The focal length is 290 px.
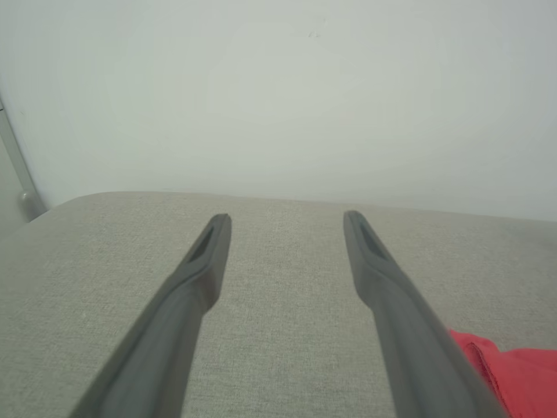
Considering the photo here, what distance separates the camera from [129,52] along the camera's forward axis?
1.831 ft

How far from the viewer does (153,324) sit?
6.6cm

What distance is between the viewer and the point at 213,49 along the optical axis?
54.0cm

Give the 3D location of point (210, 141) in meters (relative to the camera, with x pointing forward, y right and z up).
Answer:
(0.633, -0.150, 0.149)

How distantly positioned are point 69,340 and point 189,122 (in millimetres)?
474

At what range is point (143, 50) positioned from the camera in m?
0.553

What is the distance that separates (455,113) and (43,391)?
715 millimetres

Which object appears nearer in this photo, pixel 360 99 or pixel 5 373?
pixel 5 373

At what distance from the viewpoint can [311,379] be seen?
217mm

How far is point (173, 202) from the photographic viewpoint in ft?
1.551

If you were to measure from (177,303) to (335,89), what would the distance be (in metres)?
0.565

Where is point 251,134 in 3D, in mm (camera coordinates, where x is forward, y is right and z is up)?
(614, -58, 161)

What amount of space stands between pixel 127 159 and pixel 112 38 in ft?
0.825

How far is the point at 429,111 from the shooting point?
0.553 meters

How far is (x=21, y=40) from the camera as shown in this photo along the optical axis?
1.861ft

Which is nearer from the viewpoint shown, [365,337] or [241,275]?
[365,337]

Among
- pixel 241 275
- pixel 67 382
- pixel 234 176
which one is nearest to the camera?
pixel 67 382

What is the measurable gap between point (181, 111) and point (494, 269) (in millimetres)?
614

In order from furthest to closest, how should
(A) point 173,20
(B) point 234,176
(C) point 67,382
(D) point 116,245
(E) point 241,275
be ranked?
(B) point 234,176
(A) point 173,20
(D) point 116,245
(E) point 241,275
(C) point 67,382

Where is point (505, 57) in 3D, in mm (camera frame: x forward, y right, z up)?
(489, 436, 291)

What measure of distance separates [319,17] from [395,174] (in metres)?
0.356

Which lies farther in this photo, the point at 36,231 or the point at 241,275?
the point at 36,231

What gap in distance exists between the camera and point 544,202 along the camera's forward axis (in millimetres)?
627
